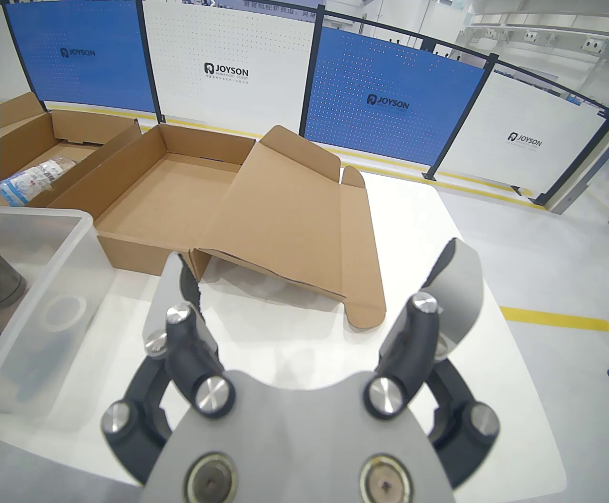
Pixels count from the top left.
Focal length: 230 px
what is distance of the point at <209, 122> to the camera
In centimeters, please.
about 237 centimeters
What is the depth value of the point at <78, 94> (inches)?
about 87 inches
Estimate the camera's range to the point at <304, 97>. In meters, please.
about 2.13 meters
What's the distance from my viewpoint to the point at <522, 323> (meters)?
about 1.25 meters
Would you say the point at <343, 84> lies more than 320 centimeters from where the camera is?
no
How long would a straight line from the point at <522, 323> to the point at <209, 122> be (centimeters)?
about 308 centimeters
